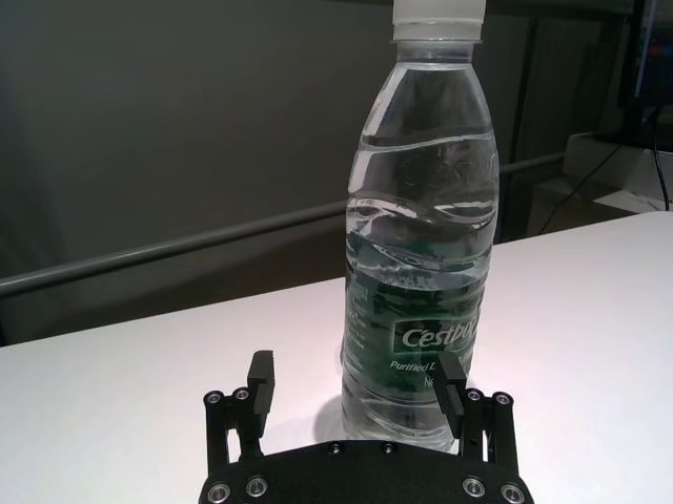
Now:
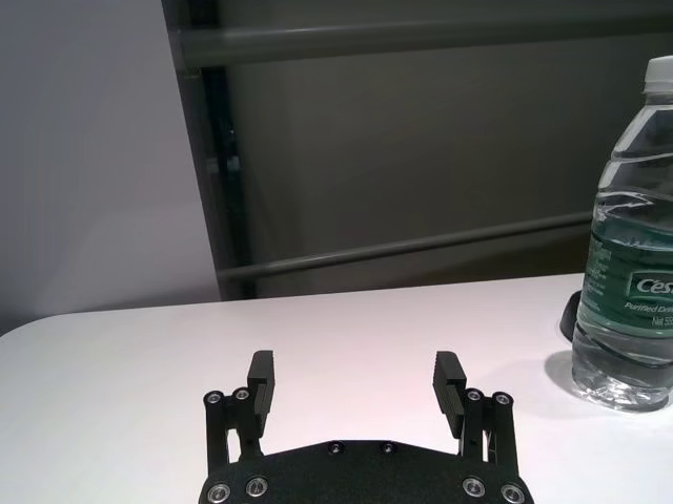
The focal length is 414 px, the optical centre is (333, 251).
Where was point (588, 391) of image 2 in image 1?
hidden
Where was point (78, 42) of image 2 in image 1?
out of view
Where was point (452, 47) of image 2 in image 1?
out of view
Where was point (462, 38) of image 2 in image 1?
out of view
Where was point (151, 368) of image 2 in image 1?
out of view
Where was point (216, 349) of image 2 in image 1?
out of view
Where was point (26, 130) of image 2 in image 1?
out of view
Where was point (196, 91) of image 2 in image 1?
out of view
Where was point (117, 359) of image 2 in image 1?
out of view
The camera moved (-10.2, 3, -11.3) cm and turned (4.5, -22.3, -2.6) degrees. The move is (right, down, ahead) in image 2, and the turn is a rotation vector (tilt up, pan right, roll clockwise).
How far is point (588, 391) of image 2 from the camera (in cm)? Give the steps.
Same point in image 1: hidden, so can't triangulate
Depth ≈ 31.0 cm
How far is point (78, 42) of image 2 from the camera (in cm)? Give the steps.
Same point in image 1: out of view, so can't triangulate
Depth ≈ 43.6 cm
